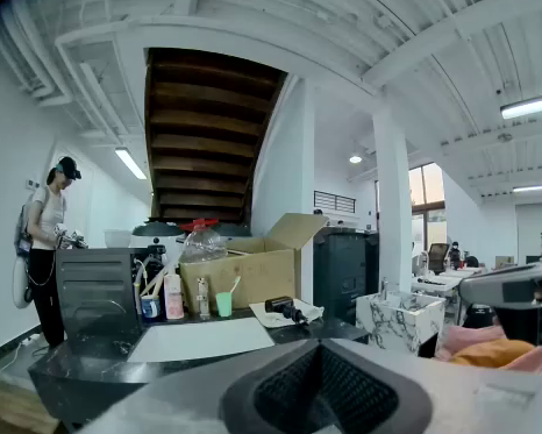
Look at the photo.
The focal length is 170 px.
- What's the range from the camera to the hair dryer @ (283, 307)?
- 2.1 ft
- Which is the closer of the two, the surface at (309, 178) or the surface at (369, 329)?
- the surface at (369, 329)
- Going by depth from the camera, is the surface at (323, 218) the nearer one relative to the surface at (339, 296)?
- yes
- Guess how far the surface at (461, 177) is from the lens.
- 7.7 ft
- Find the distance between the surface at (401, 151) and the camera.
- 4.5 ft
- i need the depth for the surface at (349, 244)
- 4.4 ft
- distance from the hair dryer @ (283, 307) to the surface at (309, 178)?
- 3.1 ft
